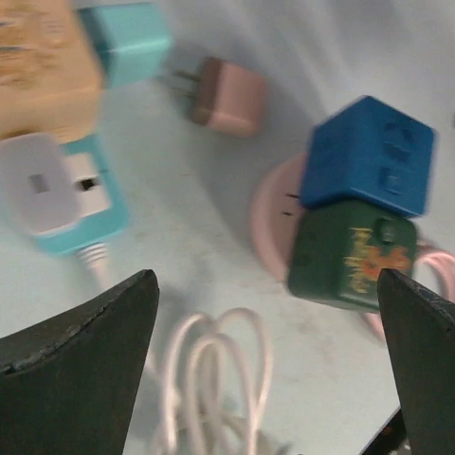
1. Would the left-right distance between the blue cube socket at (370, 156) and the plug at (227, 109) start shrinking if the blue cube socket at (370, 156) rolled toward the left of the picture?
yes
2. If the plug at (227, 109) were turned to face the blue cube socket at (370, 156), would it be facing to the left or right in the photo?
right
